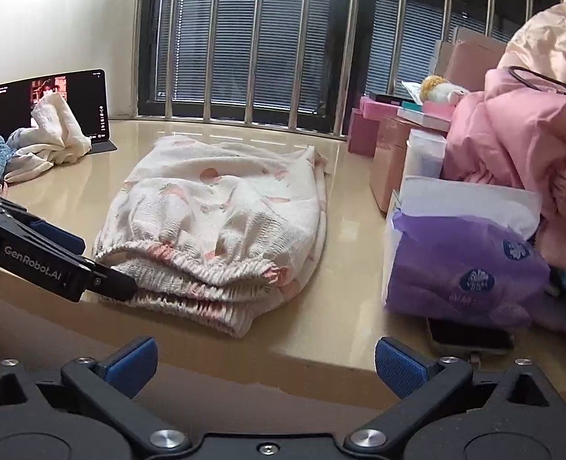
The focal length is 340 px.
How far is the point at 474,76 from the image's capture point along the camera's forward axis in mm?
546

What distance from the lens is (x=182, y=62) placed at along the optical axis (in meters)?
0.960

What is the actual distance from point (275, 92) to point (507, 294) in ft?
2.943

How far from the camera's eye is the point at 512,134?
250 millimetres

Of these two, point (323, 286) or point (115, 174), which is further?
point (115, 174)

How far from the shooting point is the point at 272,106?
98.1 centimetres

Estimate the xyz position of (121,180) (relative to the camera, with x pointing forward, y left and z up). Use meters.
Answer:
(0.480, 0.243, 0.078)

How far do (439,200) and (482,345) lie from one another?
0.113 m

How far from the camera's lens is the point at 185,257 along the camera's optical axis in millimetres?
246

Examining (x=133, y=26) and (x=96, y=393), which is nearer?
(x=96, y=393)

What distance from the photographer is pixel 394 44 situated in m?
0.796

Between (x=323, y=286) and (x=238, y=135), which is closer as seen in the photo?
(x=323, y=286)

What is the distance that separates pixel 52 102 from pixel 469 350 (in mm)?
723

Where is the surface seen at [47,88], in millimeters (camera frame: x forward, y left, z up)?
(603, 529, 337)

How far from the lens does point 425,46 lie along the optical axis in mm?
804

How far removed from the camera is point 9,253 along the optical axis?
135mm

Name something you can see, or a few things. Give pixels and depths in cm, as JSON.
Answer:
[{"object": "tablet", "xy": [85, 101], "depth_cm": 66.3}, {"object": "purple tissue pack", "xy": [461, 267], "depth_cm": 22.0}, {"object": "phone", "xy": [470, 336], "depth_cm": 22.5}]

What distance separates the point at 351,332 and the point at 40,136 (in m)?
0.604
